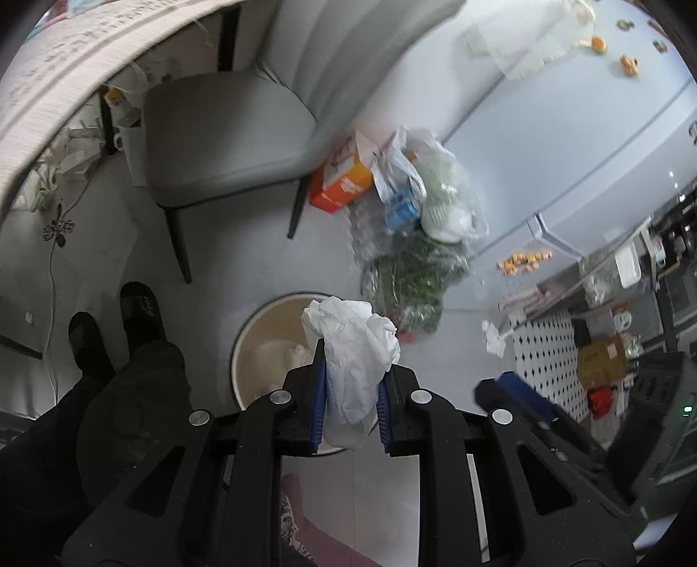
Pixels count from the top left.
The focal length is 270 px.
| measured depth of the spot at pixel (420,191) | 28 inches |
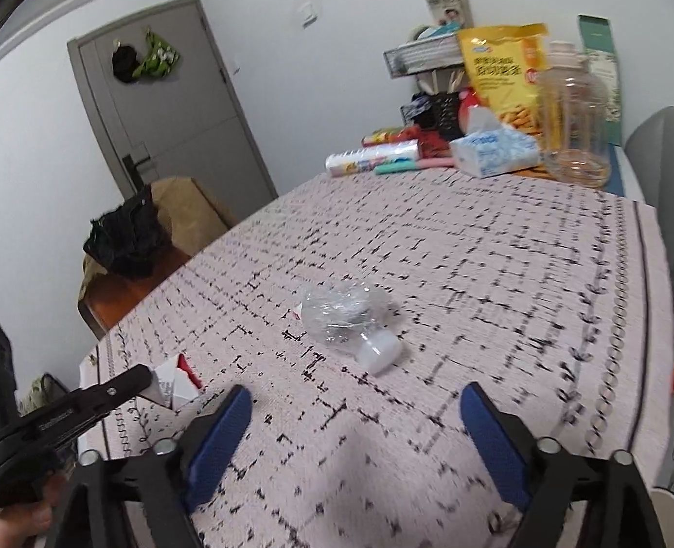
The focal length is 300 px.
| measured depth of the spot at pixel (354,102) | 44 inches |
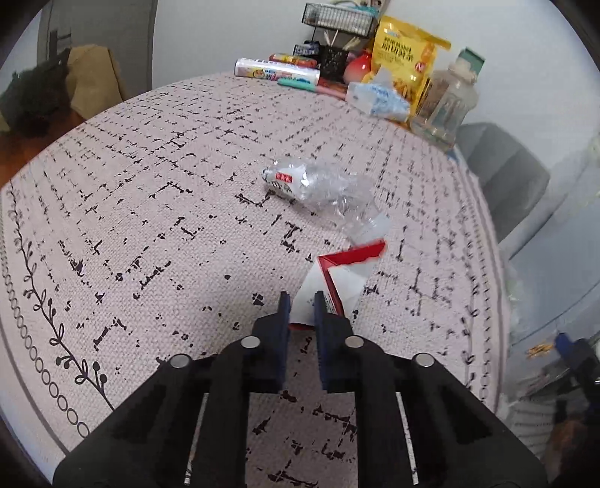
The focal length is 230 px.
| measured depth of the spot at pixel (441,143) | 17 inches |
